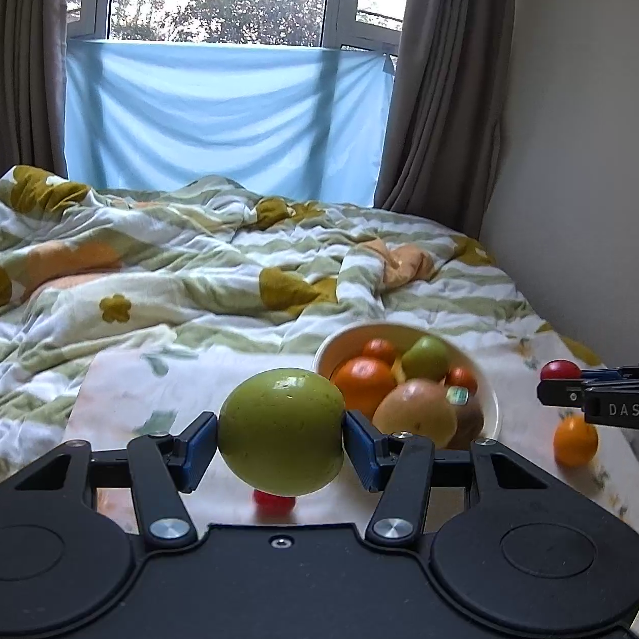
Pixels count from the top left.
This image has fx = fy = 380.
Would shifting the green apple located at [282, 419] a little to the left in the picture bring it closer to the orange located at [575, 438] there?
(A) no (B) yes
A

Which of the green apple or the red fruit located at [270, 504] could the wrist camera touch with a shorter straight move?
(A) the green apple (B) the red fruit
A

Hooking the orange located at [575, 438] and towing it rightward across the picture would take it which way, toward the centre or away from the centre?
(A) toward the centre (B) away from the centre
B

